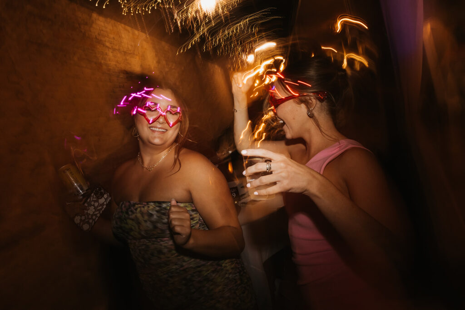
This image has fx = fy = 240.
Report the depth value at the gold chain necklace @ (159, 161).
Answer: Estimated at 77.9 centimetres.
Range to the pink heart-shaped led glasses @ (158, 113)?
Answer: 72.8 centimetres or so.
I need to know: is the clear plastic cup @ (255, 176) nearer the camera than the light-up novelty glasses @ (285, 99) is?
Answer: yes
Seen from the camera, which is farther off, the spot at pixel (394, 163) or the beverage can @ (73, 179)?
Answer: The spot at pixel (394, 163) is farther.
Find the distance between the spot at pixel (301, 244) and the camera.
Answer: That's 64.4 centimetres.
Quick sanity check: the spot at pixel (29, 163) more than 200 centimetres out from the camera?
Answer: no
